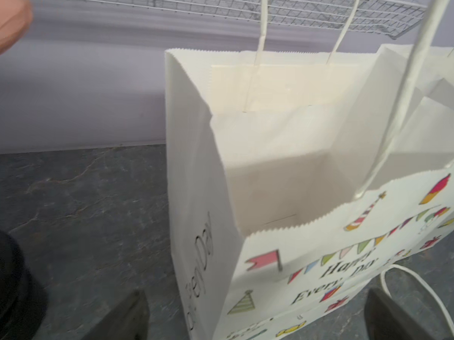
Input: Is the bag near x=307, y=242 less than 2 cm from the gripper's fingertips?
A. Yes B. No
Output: B
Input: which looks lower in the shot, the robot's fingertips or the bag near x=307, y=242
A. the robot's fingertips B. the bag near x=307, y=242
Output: A
